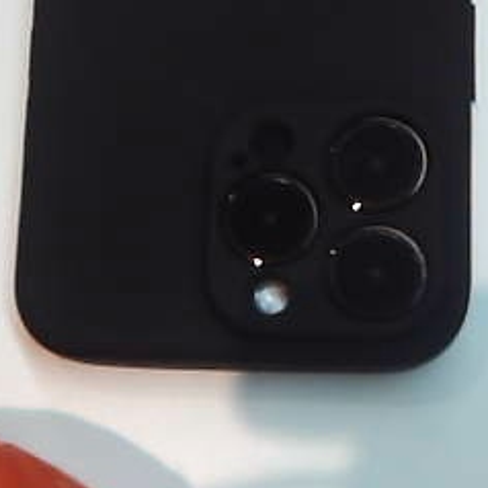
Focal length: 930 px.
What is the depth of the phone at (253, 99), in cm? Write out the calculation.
Real span ≈ 7.9 cm
Edges: (29, 94), (469, 104)
Span in pixels = √((469 − 29)² + (104 − 94)²) = 440 px
Depth = focal length × real span / span in pixels = 930 × 7.9 / 440 = 16.7 cm
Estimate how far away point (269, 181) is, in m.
0.16
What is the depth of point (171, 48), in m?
0.17
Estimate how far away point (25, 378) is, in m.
0.18
